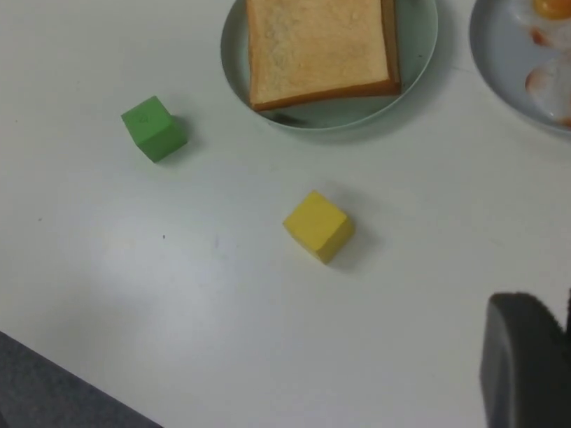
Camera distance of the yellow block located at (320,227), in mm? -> approximately 457 mm
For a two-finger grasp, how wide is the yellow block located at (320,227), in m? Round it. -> approximately 0.04 m
